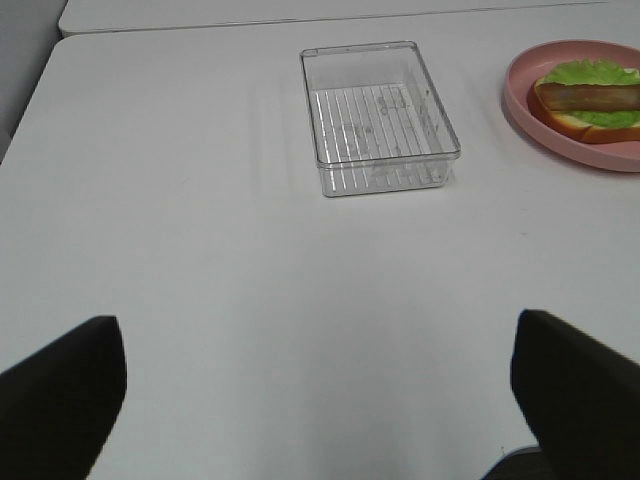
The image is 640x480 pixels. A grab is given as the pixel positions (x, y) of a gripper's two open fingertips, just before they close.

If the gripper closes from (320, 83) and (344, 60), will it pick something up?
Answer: No

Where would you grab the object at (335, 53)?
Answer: [[401, 105], [454, 115]]

